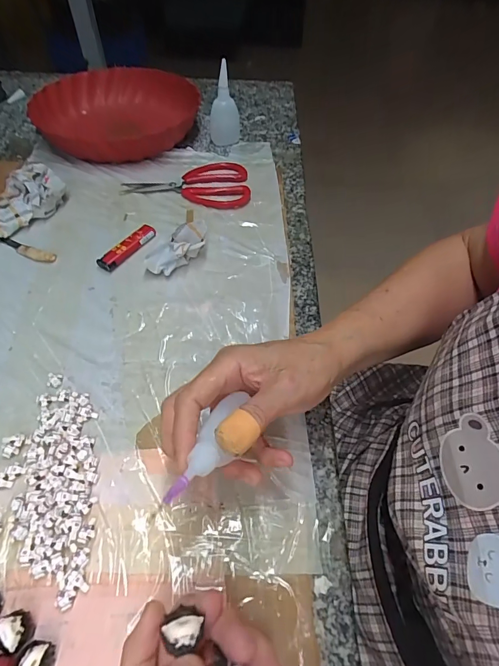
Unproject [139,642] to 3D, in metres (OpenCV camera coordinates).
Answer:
(-0.052, 0.145, 0.181)

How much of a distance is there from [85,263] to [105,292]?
0.173 feet

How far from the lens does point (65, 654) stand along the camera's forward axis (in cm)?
23.0

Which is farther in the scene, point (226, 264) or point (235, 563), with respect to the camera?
point (226, 264)

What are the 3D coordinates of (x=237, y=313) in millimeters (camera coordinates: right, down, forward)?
(-12, -20, 390)

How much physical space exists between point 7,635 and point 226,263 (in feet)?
1.14

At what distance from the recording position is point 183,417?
0.763ft

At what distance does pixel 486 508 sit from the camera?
0.670 ft

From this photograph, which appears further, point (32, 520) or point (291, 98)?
point (291, 98)

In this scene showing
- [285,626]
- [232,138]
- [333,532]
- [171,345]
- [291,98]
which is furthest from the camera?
[291,98]

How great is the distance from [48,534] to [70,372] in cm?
13.4

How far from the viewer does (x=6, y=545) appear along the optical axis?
0.860 ft

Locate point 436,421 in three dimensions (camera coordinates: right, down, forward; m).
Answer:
(0.118, 0.056, 0.242)

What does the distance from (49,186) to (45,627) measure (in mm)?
457

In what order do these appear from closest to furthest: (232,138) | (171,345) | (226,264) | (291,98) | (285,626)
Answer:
(285,626) → (171,345) → (226,264) → (232,138) → (291,98)

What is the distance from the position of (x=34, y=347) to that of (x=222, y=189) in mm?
304

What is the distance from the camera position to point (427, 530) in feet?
0.73

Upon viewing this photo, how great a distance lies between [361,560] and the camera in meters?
0.32

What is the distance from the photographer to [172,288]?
407 mm

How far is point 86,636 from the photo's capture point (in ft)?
0.77

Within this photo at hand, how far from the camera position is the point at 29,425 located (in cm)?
31.3

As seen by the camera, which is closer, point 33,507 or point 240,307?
point 33,507

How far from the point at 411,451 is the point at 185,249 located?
28.1 centimetres
